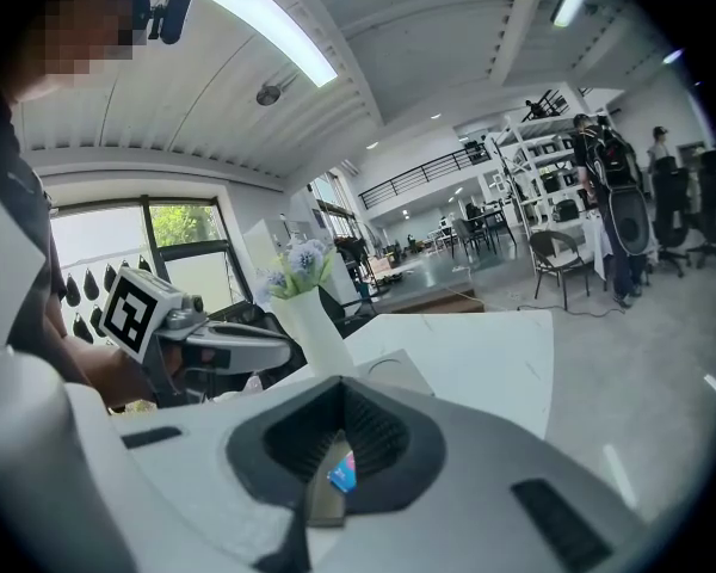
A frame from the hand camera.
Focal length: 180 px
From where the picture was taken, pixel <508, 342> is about 358 millimeters away.
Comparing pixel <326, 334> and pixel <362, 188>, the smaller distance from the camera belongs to pixel <326, 334>.
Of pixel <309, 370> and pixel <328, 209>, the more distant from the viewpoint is pixel <328, 209>.
